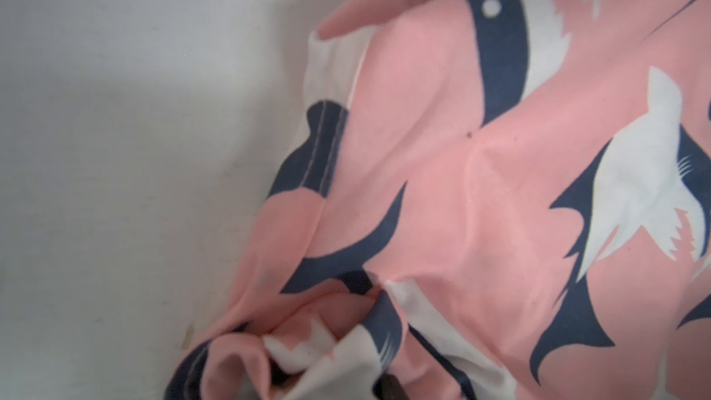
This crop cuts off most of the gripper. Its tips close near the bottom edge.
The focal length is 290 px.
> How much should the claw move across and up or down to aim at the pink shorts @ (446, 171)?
Right: 3.3 centimetres, then up: 6.1 centimetres
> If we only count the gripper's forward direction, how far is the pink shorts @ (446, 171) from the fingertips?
About 2.6 centimetres
